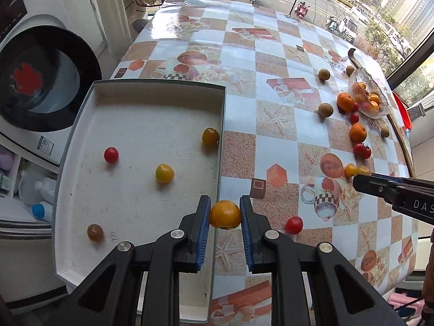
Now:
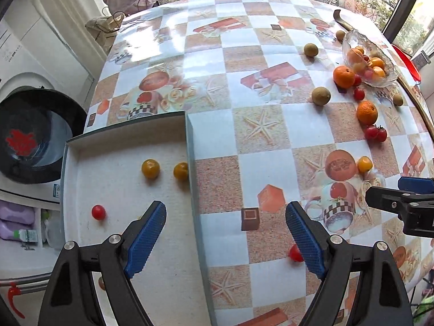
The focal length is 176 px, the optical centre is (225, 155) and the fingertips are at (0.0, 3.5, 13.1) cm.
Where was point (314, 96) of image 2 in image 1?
[320, 109]
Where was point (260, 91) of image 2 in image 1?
[280, 93]
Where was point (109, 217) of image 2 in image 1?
[121, 162]
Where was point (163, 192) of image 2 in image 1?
[186, 149]
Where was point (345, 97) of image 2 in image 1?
[343, 117]
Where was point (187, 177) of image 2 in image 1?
[214, 139]
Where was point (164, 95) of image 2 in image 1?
[200, 72]
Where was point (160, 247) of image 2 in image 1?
[171, 200]
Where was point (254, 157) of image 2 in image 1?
[268, 140]
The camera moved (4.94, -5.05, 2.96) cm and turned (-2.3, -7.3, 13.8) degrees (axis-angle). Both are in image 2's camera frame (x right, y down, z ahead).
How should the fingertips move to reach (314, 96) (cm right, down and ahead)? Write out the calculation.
In image 1: (320, 109)
Lens distortion: too large to triangulate
Depth ≈ 20.8 cm
Right of the camera ≈ 12.0 cm
Down from the camera ≈ -7.9 cm
From the fingertips = (right, down, depth) - fingertips = (12.0, -7.9, 20.8) - (0.0, 3.5, 13.1) = (12.0, -11.4, 7.7) cm
Between the fingers? no
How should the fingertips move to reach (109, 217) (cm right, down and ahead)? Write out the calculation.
In image 1: (121, 162)
Lens distortion: too large to triangulate
Depth ≈ 18.5 cm
Right of the camera ≈ -15.2 cm
Down from the camera ≈ 8.1 cm
From the fingertips = (right, down, depth) - fingertips = (-15.2, 8.1, 18.5) - (0.0, 3.5, 13.1) = (-15.2, 4.6, 5.4) cm
Between the fingers? no
